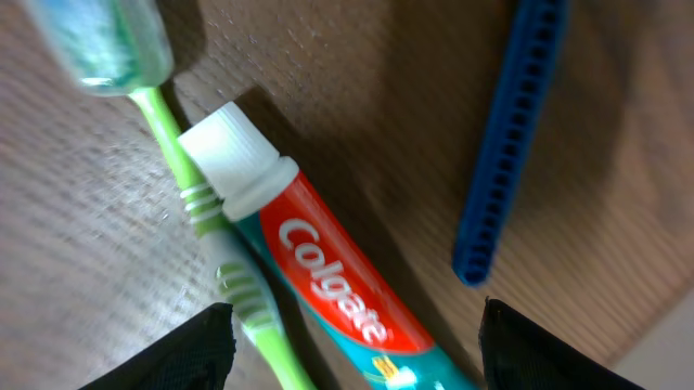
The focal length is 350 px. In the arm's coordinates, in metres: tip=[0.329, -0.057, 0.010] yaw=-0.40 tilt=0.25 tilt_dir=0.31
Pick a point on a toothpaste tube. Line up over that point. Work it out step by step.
Toothpaste tube: pixel (275, 209)
Spot straight below the gripper: (343, 312)
Offset right in the image ≈ -0.017 m
Offset up in the image ≈ 0.032 m
Image right, in the arm's axes = (cos(yaw), sin(yaw)) = (cos(-0.40), sin(-0.40)) = (0.921, -0.389)
Image up, in the arm's axes = (-sin(yaw), cos(yaw)) = (0.389, 0.921)
Move = offset right × image right + offset up × image up = -0.017 × (0.921, -0.389) + 0.032 × (0.389, 0.921) = (-0.003, 0.036) m
New position = tip + move = (0.329, -0.057) + (-0.003, 0.036) = (0.326, -0.021) m
Length of the move = √((-0.003)² + 0.036²) = 0.036 m
Lined up before the move (within 0.02 m)? 0.036 ≥ 0.02, so no
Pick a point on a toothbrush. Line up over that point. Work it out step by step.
Toothbrush: pixel (104, 36)
Spot straight below the gripper: (343, 312)
Offset right in the image ≈ -0.049 m
Offset up in the image ≈ 0.070 m
Image right, in the arm's axes = (cos(yaw), sin(yaw)) = (cos(-0.40), sin(-0.40)) = (0.921, -0.389)
Image up, in the arm's axes = (-sin(yaw), cos(yaw)) = (0.389, 0.921)
Move = offset right × image right + offset up × image up = -0.049 × (0.921, -0.389) + 0.070 × (0.389, 0.921) = (-0.018, 0.084) m
New position = tip + move = (0.329, -0.057) + (-0.018, 0.084) = (0.311, 0.027) m
Length of the move = √((-0.018)² + 0.084²) = 0.086 m
Lined up before the move (within 0.02 m)? 0.086 ≥ 0.02, so no
